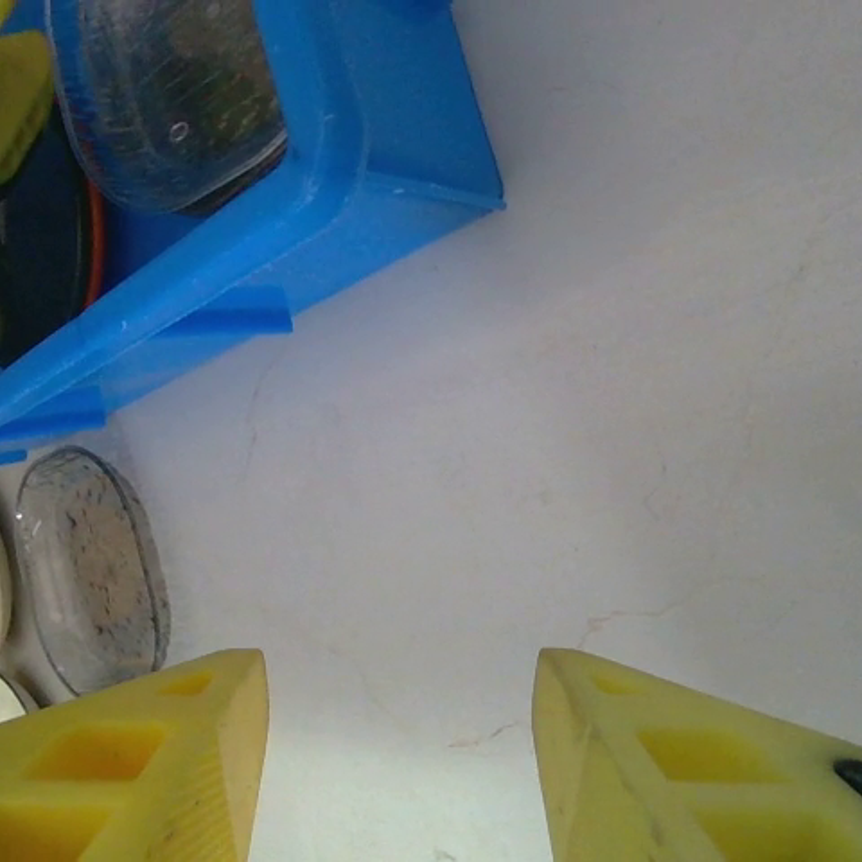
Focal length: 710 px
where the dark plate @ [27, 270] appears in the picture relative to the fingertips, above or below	Above.
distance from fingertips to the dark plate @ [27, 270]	35.5 cm.
